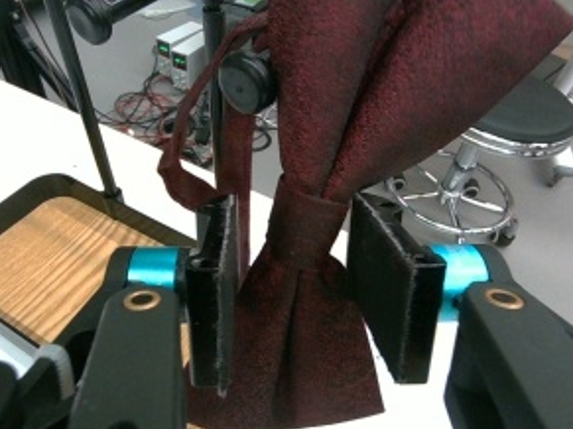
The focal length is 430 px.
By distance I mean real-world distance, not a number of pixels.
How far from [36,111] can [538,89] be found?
995 mm

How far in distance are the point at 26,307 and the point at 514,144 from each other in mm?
881

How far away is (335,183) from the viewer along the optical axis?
100mm

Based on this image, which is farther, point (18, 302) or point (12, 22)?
point (12, 22)

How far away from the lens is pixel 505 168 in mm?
1509

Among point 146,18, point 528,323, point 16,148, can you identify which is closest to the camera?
point 528,323

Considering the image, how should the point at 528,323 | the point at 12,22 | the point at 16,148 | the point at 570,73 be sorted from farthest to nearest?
the point at 570,73, the point at 12,22, the point at 16,148, the point at 528,323

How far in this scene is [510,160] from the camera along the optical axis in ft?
5.059

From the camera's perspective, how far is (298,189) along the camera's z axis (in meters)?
0.102

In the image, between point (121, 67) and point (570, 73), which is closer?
point (570, 73)

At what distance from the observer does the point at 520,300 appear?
69 mm

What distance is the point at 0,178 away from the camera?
315mm

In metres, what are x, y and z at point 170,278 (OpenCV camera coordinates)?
(-0.021, 0.011, 0.075)

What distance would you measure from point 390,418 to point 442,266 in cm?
18.2

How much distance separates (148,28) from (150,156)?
6.487ft

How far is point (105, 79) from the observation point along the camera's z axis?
5.526ft

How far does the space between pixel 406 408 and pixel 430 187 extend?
3.760ft

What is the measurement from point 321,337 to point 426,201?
121.9 centimetres

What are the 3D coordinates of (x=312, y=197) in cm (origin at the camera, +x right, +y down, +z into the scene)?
(0.6, -0.4, 10.0)

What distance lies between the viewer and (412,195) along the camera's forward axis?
1268 mm

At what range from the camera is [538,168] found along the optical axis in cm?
153.2

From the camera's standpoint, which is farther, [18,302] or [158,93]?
[158,93]

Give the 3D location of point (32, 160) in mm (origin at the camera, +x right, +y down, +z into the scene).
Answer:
(-207, -44, 332)
